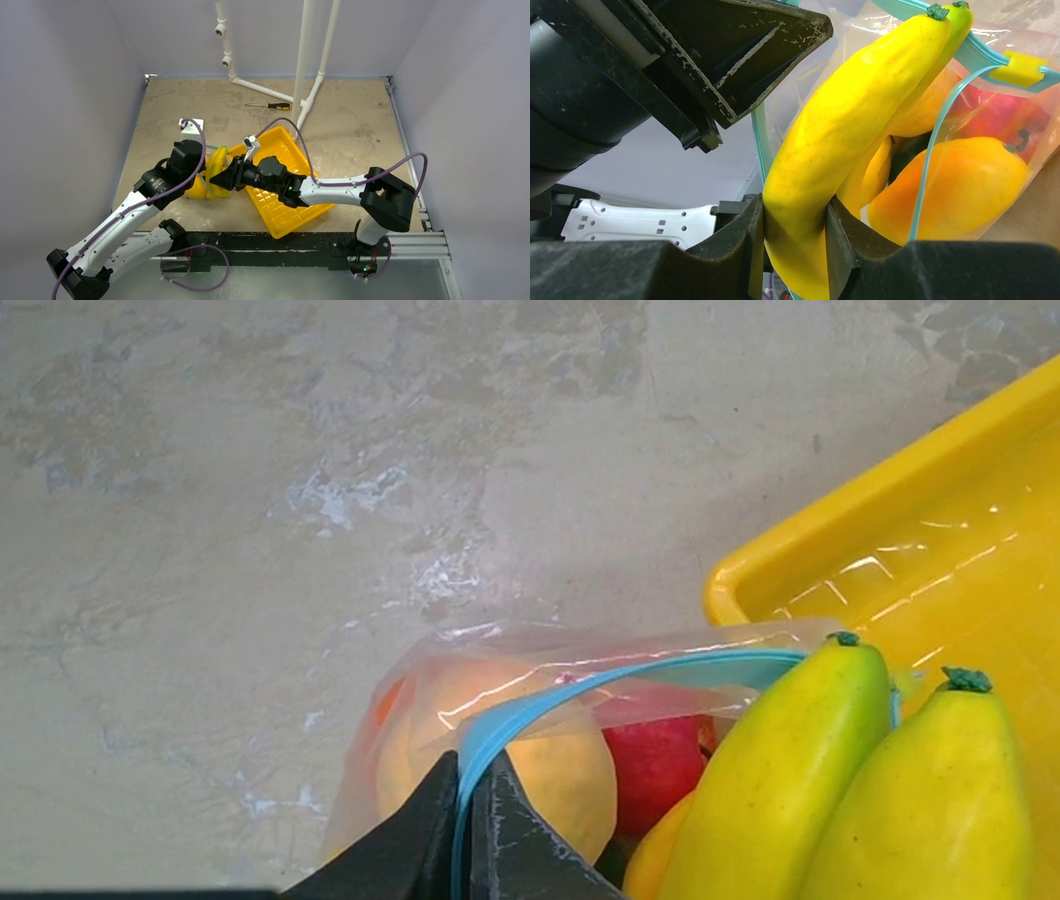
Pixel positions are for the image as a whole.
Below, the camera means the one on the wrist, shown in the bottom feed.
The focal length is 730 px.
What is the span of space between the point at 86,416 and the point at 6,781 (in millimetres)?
211

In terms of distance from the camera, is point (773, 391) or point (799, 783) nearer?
point (799, 783)

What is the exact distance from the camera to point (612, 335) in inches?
15.83

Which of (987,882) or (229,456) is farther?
(229,456)

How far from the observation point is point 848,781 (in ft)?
0.44

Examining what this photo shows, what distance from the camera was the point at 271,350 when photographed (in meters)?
0.42

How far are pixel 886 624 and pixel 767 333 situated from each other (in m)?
0.17

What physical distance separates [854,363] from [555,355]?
0.16 meters

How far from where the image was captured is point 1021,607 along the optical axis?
0.34 metres

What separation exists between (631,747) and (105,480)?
341 millimetres

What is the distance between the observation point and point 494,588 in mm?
368

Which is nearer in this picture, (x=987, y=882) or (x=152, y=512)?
(x=987, y=882)

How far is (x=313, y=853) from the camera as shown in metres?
0.34

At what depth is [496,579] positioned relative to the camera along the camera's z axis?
1.211ft

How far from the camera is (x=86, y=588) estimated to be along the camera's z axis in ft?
1.28

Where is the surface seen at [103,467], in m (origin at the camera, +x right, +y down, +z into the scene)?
(-0.245, -0.075, 0.412)

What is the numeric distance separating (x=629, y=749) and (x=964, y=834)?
14.1 cm

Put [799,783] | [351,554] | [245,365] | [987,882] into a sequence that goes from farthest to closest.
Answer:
[245,365]
[351,554]
[799,783]
[987,882]

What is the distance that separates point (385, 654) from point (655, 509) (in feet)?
0.51

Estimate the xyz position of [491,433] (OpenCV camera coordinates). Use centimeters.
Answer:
(-2.1, -8.9, 39.3)

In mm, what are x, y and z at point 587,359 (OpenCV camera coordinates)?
(31, -129, 400)

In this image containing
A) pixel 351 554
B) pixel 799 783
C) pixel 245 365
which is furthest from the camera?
pixel 245 365

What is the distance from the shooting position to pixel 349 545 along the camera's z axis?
1.254ft
